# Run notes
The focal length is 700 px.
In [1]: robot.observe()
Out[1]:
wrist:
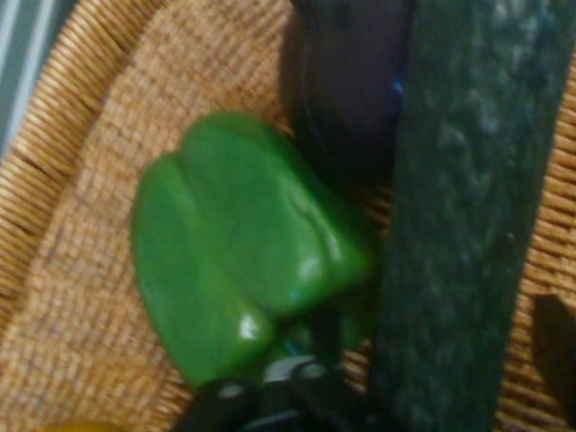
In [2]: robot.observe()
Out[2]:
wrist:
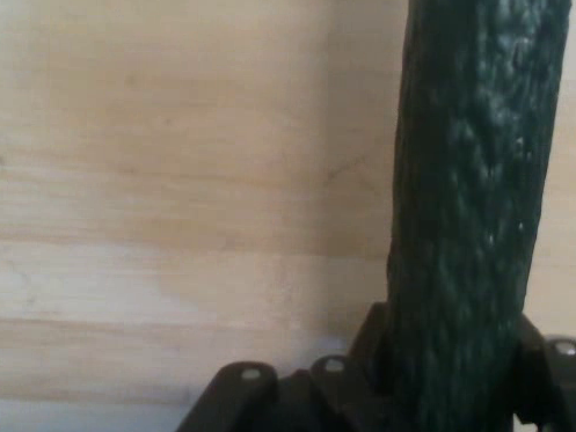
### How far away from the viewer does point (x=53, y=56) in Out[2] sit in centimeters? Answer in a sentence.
Point (x=53, y=56) in Out[2] has a depth from the camera of 18.5 cm.

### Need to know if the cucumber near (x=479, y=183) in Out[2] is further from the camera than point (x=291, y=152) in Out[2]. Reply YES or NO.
NO.

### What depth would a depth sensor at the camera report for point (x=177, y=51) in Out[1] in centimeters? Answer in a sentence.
The distance from the camera to point (x=177, y=51) in Out[1] is 25.3 cm.

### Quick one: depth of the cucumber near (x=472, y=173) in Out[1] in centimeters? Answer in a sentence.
From where the picture was taken, the cucumber near (x=472, y=173) in Out[1] is about 15.6 cm away.

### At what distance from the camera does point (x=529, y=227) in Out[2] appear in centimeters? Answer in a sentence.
The estimated depth of point (x=529, y=227) in Out[2] from the camera is 13.5 cm.

